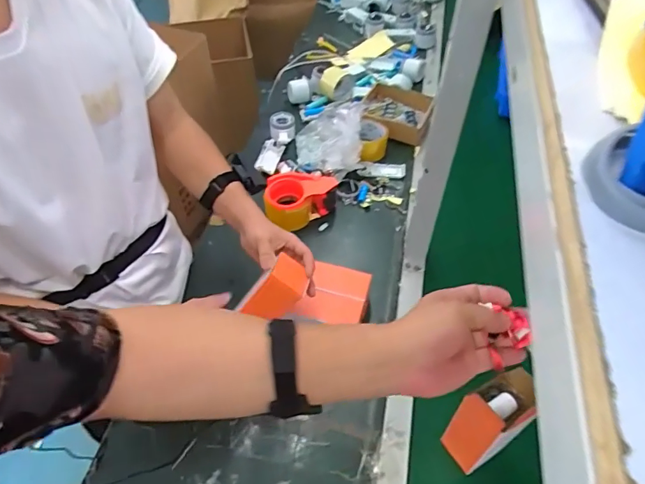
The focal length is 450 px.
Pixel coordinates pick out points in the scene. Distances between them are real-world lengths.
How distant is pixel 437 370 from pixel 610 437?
24.0cm

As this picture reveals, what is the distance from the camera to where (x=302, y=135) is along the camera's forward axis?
1.10m

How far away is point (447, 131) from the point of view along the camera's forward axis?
67.0 cm

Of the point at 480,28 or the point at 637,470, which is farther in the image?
the point at 480,28

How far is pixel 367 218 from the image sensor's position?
3.138ft

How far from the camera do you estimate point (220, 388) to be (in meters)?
0.38

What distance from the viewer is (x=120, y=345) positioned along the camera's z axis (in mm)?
357

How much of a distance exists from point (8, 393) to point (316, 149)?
2.920ft

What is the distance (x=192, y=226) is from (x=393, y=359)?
47.13 inches

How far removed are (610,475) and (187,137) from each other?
0.69m

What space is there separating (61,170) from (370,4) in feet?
3.94

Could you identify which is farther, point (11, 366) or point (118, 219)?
point (118, 219)

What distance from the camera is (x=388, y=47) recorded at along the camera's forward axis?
51.84 inches

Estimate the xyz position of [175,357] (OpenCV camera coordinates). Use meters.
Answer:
(-0.122, 0.095, 0.368)

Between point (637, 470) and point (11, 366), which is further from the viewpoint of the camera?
point (11, 366)

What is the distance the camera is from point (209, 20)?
2.01 m

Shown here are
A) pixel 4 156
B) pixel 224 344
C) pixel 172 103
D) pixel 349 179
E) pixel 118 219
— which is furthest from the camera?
pixel 349 179

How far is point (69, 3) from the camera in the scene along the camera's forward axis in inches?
20.56

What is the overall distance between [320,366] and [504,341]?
0.18m

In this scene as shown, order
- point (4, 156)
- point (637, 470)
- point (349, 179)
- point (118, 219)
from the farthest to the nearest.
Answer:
point (349, 179) → point (118, 219) → point (4, 156) → point (637, 470)

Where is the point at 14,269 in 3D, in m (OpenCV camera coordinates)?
(-0.377, 0.033, 0.545)

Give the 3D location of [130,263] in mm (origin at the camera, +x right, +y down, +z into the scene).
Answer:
(-285, 31, 661)

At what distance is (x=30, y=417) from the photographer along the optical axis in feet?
0.92
